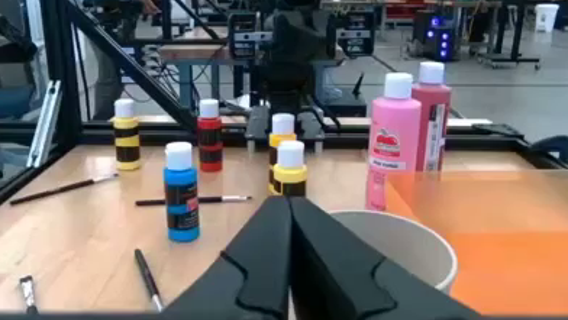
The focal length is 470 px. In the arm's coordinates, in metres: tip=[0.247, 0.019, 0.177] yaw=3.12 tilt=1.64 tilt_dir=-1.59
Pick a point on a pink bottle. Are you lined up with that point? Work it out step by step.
Pink bottle: pixel (396, 109)
Where the gripper would land if lowered vertically: below the image
Error right in the image ≈ 0.140 m
Error up in the image ≈ 0.369 m
Image right, in the arm's axes = (cos(yaw), sin(yaw)) = (cos(3.12), sin(3.12)) = (-1.000, 0.022)
Image up, in the arm's axes = (-sin(yaw), cos(yaw)) = (-0.022, -1.000)
Move = error right × image right + error up × image up = 0.140 × (-1.000, 0.022) + 0.369 × (-0.022, -1.000) = (-0.148, -0.366) m
Target = tip + move = (0.247, 0.019) + (-0.148, -0.366) = (0.099, -0.347) m
Distance to move = √((-0.148)² + (-0.366)²) = 0.395 m
Lined up (within 0.02 m)? 0.395 ≥ 0.02, so no
